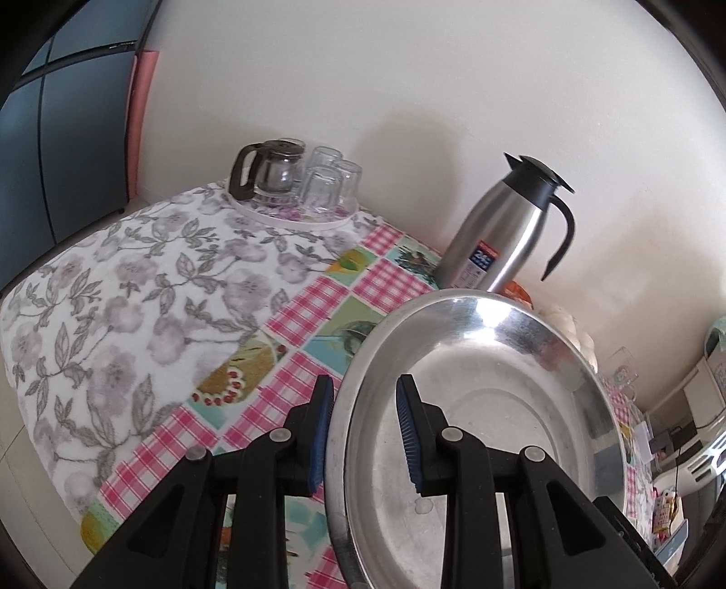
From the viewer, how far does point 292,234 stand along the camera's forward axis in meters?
0.432

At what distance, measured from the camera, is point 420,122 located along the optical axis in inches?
18.14

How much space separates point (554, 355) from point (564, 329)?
0.318m

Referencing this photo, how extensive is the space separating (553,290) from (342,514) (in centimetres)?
63.8

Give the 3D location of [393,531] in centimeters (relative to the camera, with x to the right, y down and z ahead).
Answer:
(1.4, 10.2, 9.9)

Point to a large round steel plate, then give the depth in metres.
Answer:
[498,407], 0.160 metres

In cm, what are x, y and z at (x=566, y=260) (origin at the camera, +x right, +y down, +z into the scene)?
(44.1, -11.1, 47.5)

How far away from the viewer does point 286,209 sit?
456 mm

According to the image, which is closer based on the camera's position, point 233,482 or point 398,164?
point 233,482

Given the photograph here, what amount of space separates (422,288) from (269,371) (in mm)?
289

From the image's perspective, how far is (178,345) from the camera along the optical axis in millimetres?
237

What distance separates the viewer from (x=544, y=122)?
35.0 centimetres

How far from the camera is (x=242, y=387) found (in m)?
0.236

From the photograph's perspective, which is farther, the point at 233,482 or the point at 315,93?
the point at 315,93

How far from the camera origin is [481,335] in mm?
178

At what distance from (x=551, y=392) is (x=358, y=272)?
0.309m

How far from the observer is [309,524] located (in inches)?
6.77

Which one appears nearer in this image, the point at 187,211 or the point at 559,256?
the point at 559,256
